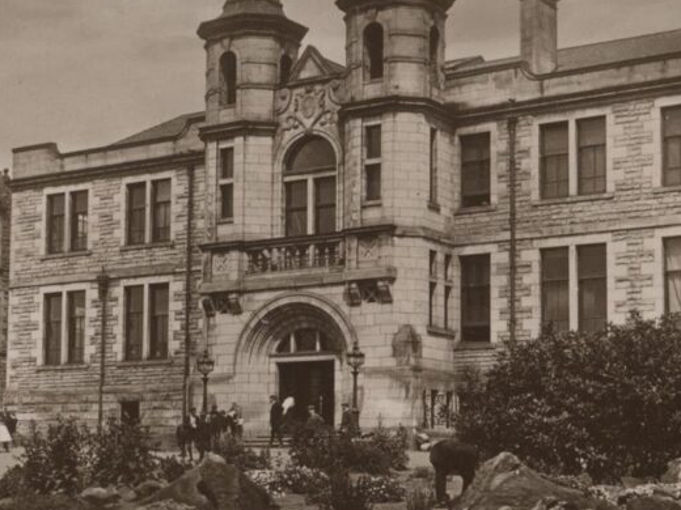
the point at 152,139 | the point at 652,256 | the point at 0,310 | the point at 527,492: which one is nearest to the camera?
the point at 527,492

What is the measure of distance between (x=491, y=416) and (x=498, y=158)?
14.5 metres

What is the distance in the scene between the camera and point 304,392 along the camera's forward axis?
39.7 meters

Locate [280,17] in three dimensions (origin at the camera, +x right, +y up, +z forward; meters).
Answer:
(-1.71, 6.82, 41.71)

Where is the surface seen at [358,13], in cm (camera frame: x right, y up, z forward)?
(48, 650, 3922)

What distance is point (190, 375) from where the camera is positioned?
42.9 metres

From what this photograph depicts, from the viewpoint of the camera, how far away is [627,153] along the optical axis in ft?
122

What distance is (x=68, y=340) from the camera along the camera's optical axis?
46.7 m

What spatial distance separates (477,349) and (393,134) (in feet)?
20.2

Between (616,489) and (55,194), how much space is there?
3014cm

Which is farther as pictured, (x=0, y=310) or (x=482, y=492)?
(x=0, y=310)

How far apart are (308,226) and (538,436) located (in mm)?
16377

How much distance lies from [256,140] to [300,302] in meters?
5.10

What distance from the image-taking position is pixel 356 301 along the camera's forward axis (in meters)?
38.1

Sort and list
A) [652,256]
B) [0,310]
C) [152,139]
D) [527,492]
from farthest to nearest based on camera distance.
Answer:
[0,310], [152,139], [652,256], [527,492]

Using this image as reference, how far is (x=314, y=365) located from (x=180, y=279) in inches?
262

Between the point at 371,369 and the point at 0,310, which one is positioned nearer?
the point at 371,369

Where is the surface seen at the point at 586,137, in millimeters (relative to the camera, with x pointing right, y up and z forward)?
(6341, 3033, 38008)

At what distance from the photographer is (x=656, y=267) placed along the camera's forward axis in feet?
120

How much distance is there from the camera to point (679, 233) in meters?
36.3

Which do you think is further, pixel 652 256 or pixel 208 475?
pixel 652 256

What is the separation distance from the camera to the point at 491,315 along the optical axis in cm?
3885

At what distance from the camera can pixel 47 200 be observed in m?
47.9
